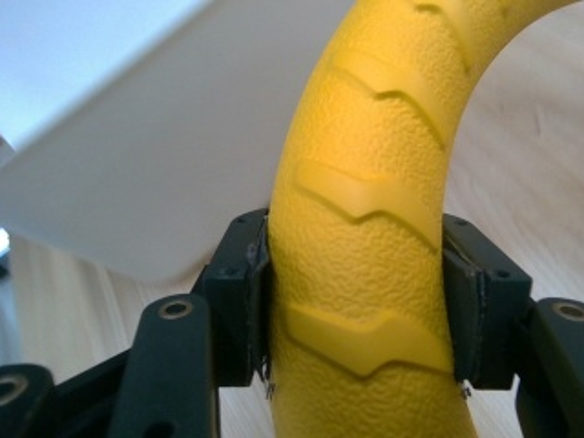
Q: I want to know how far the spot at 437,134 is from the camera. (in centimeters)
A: 8.0 cm from the camera.
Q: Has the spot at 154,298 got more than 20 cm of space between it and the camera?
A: Yes
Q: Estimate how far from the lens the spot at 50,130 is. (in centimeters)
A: Looks like 17.0 cm.
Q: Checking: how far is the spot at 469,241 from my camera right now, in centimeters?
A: Around 8.5 cm.
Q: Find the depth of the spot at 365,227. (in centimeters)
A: About 7.6 cm.
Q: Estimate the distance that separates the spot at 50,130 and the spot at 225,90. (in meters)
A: My estimate is 0.079 m.
